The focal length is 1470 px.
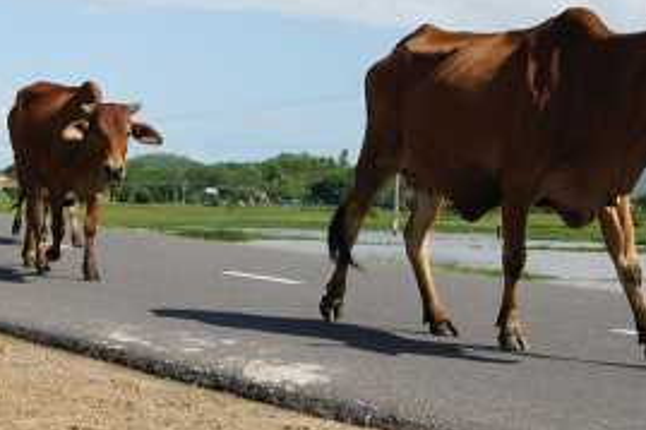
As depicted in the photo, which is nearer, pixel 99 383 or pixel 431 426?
pixel 431 426

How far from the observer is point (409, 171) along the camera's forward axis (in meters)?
12.4

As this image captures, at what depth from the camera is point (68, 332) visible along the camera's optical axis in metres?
11.7

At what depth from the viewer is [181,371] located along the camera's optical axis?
9969 millimetres

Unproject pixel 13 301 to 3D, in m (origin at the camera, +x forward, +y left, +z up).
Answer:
(13.92, 2.96, -0.83)

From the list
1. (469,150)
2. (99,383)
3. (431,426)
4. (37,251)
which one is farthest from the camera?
(37,251)

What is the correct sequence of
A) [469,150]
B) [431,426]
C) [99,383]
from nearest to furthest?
[431,426] < [99,383] < [469,150]

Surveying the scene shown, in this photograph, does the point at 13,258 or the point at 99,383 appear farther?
the point at 13,258

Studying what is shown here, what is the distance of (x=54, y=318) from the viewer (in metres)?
12.6

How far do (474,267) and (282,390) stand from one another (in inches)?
487

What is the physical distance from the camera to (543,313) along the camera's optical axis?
13.7 m

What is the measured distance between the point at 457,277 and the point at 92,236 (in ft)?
15.4

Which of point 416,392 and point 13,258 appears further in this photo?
point 13,258

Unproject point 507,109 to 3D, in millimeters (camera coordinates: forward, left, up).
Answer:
(11253, -1395, 799)

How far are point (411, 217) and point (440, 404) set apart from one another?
4.19 meters

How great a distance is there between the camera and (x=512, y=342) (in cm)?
1106

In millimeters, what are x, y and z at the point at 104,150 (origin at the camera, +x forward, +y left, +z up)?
(16215, 2422, 719)

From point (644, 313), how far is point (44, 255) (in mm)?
9434

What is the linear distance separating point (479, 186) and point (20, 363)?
3.78m

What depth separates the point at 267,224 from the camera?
42637mm

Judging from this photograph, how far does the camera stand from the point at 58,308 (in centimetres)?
1338

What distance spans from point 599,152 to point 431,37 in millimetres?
2500

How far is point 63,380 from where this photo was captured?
376 inches
